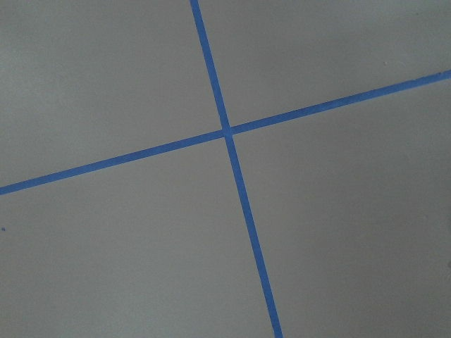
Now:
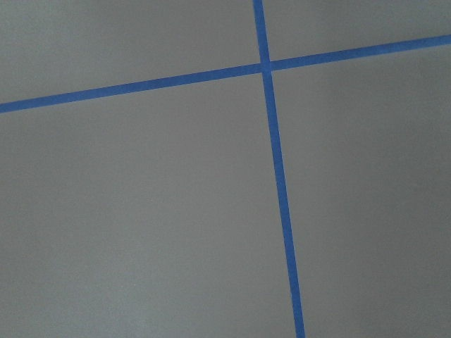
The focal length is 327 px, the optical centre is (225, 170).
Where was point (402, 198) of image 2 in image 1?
[361, 233]
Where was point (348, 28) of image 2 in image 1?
[292, 93]
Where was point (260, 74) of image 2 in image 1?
[223, 138]
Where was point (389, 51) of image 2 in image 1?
[330, 107]
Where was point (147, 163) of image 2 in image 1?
[134, 223]
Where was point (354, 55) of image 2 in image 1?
[301, 114]
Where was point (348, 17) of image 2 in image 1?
[291, 84]
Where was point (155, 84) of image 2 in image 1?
[135, 155]
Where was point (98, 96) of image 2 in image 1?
[88, 170]
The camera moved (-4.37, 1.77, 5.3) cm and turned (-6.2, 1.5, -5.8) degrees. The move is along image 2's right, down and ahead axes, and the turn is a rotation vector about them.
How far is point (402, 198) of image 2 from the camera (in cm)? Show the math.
Same point in image 1: (361, 233)
Lens distortion: small
Without the rotation = (361, 233) rotated by (6.2, -1.5, 5.8) degrees = (344, 209)
Parallax in x = 344 − 402 = -58 px
Pixels from centre = 344 − 225 = 119 px
Depth = (focal length × move right − pixels from centre × move ahead) ÷ parallax = (327 × (-4.37) − 119 × 5.3) ÷ (-58) = (-1428.99 − 630.7) ÷ (-58) = -2059.69 ÷ (-58) = 35.5 cm
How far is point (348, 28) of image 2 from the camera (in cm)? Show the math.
Same point in image 1: (292, 93)
Lens distortion: small
Without the rotation = (292, 93) rotated by (6.2, -1.5, 5.8) degrees = (294, 62)
Parallax in x = 294 − 348 = -54 px
Pixels from centre = 294 − 225 = 69 px
Depth = (focal length × move right − pixels from centre × move ahead) ÷ parallax = (327 × (-4.37) − 69 × 5.3) ÷ (-54) = (-1428.99 − 365.7) ÷ (-54) = -1794.69 ÷ (-54) = 33.2 cm
